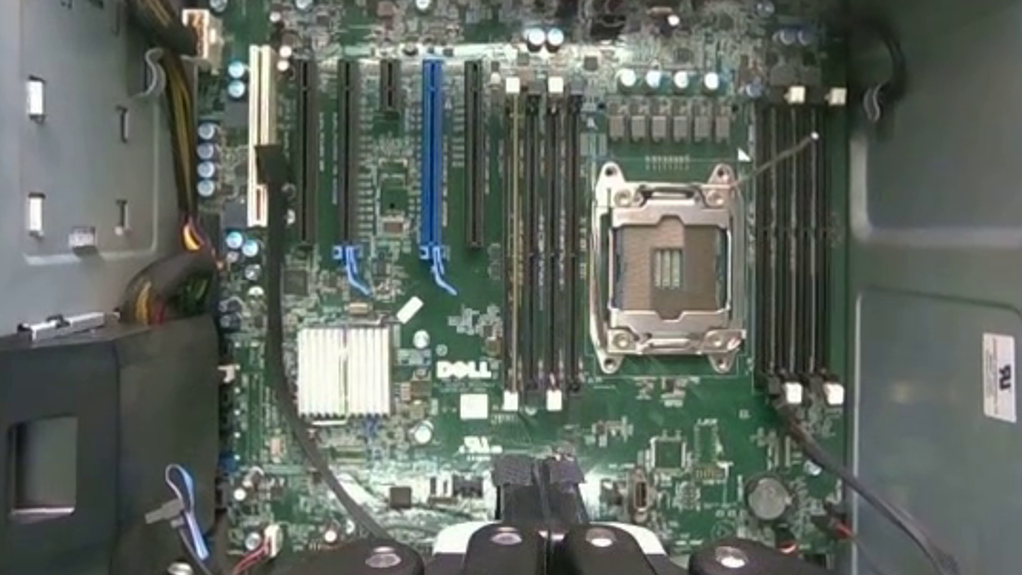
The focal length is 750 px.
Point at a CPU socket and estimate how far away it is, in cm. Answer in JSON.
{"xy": [668, 256], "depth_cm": 36.8}
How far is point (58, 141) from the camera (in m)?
0.258
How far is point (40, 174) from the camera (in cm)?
24.7
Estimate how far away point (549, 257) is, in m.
0.366
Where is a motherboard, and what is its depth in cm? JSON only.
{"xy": [564, 191], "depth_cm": 36.7}
